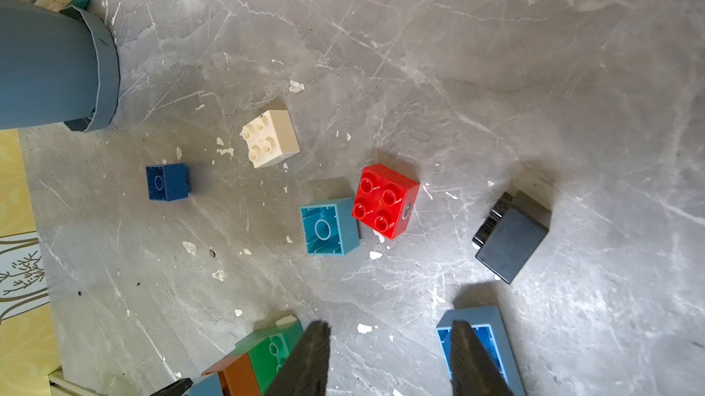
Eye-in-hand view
fingertips to the cream-white square brick located at <271, 139> under 270 mm? True or false?
Answer: true
Where is the light blue square brick located at <329, 226> left-right relative to the gripper fingers, and how far, in millimetres? A rough figure will do. Number only. Use signs: + is right.
Answer: -36
What depth would a depth sensor at the camera report for the black brick located at <514, 236>, in millimetres? A rough figure will do. Number only.
Answer: 150
Should the end effector go left or right so it's aligned with the dark blue square brick located at <168, 183>?
Answer: left
The black brick located at <514, 236> is on the left or the right of the end effector?
Answer: right
Is the separation between the red square brick located at <385, 200> and the tool tip below 250 mm? True or false?
Answer: true
